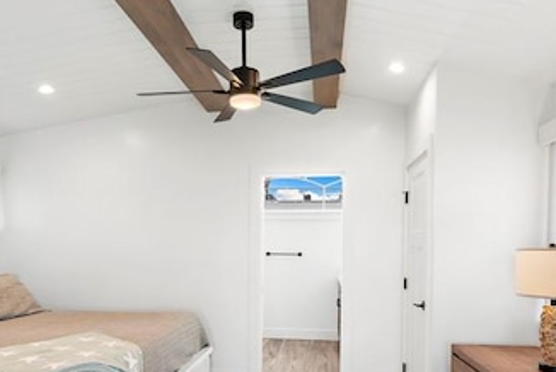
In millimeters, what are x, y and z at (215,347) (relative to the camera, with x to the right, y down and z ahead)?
(-596, 1551, 4374)

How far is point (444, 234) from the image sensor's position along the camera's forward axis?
3152 mm

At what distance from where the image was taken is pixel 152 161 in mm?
4629

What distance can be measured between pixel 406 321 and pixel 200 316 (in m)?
1.90

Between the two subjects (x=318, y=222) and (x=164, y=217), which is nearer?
(x=164, y=217)

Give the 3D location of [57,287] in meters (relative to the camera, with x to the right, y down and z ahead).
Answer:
(-2.18, 1.01, 4.54)

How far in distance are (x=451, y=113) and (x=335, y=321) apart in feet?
13.0

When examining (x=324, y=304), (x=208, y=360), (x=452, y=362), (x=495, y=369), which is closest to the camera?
(x=495, y=369)

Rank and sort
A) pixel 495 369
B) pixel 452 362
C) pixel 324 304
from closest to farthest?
pixel 495 369
pixel 452 362
pixel 324 304

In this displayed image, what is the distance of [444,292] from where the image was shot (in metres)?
3.11

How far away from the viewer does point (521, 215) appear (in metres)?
3.12

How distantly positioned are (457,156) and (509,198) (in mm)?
429

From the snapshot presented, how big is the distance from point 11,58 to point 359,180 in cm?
291

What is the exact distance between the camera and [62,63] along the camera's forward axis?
135 inches

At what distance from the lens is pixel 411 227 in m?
4.00

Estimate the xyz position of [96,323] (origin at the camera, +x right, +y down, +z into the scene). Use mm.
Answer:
(-1374, 1046, 3455)

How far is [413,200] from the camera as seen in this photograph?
3.97 meters

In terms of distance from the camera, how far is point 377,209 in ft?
14.4

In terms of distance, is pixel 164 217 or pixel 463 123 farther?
pixel 164 217

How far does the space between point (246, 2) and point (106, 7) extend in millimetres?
792

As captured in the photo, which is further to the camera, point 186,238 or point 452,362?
point 186,238

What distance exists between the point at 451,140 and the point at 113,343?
2.47 m

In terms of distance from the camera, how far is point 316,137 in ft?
14.8
